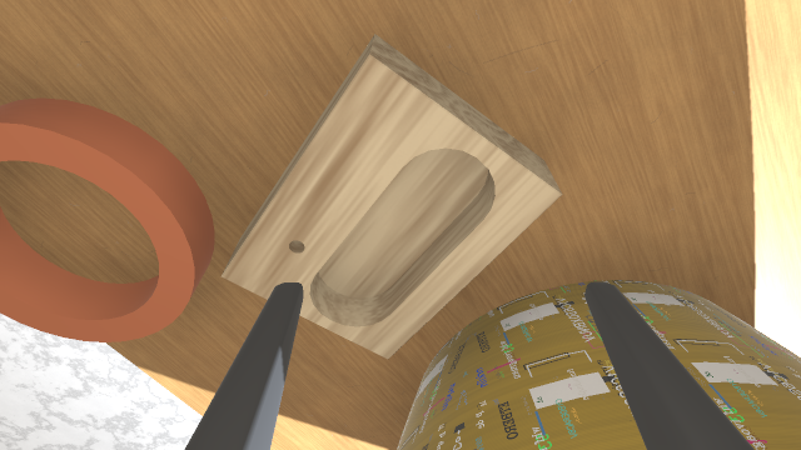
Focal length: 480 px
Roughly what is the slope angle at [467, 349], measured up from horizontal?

73 degrees

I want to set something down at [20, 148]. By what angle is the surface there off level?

0 degrees

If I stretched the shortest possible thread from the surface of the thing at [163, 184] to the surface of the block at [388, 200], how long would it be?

11mm

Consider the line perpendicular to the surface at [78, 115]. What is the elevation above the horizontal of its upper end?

0 degrees

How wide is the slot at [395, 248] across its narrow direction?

36mm

